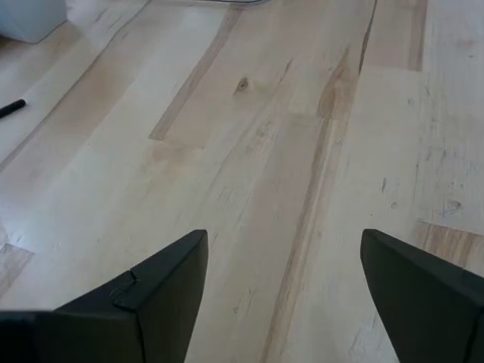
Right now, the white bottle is 34 cm from the gripper tips.
